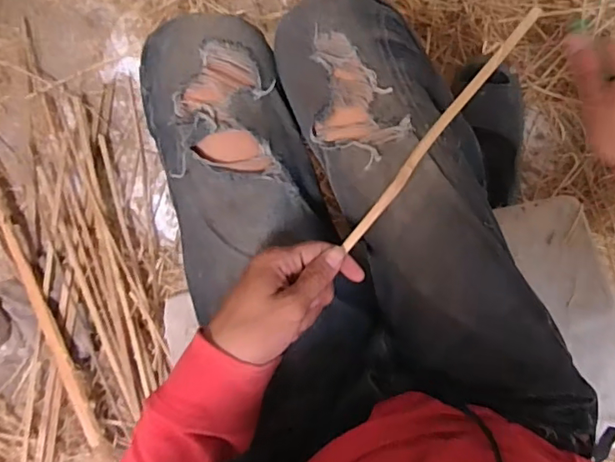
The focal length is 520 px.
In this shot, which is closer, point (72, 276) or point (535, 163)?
point (535, 163)

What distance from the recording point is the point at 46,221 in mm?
1027

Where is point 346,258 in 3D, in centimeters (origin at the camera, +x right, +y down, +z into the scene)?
(3.7, 2.3, 45.0)

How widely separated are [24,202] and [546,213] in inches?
35.21

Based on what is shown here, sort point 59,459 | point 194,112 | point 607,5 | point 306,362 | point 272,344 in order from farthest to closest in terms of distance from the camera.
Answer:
point 59,459, point 607,5, point 306,362, point 194,112, point 272,344

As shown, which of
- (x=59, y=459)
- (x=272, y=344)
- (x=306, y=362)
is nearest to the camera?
(x=272, y=344)

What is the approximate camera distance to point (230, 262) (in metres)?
0.49

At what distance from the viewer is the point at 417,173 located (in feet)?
1.41

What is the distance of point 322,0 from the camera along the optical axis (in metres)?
0.44

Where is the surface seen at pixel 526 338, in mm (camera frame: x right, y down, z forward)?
(203, 99, 454)

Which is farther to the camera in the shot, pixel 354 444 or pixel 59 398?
pixel 59 398

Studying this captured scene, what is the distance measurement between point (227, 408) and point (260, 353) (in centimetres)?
5.0

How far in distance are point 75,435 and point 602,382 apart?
0.83 meters

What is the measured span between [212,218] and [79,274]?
60.4 centimetres

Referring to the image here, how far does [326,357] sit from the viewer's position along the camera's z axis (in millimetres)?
530

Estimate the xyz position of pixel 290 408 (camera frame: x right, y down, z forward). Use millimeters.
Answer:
(-9, 168, 528)

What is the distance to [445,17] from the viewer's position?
843 mm

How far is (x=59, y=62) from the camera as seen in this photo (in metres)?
1.07

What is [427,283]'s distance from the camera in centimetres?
46.5

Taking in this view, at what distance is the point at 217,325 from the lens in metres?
0.42

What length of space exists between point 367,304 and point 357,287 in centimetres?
2.1

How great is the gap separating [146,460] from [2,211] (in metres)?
0.76

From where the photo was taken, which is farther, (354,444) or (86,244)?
(86,244)
